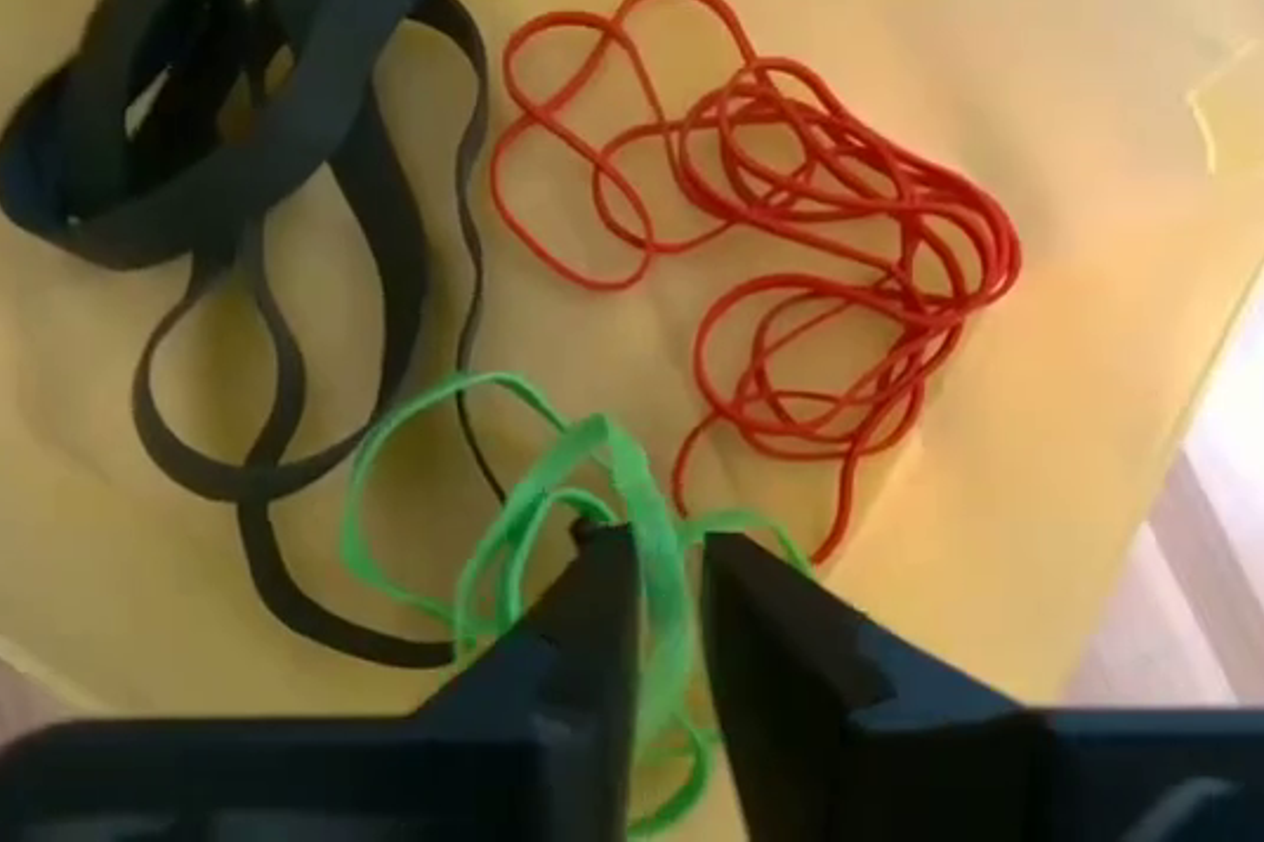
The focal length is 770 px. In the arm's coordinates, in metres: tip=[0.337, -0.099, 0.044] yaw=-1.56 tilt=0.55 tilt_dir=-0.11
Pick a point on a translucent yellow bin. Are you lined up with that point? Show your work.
Translucent yellow bin: pixel (1156, 303)
Where the gripper would land: (632, 553)
Error right in the picture ≈ 0.132 m
Error up in the picture ≈ 0.063 m
Picture right, in the arm's axes = (cos(yaw), sin(yaw)) = (cos(-1.56), sin(-1.56)) = (0.011, -1.000)
Picture up, in the arm's axes = (-sin(yaw), cos(yaw)) = (1.000, 0.011)
Move = error right × picture right + error up × picture up = 0.132 × (0.011, -1.000) + 0.063 × (1.000, 0.011) = (0.064, -0.131) m
Target = tip + move = (0.337, -0.099) + (0.064, -0.131) = (0.401, -0.230) m
Length of the move = √(0.064² + (-0.131)²) = 0.146 m
Lined up (within 0.02 m)? 0.146 ≥ 0.02, so no
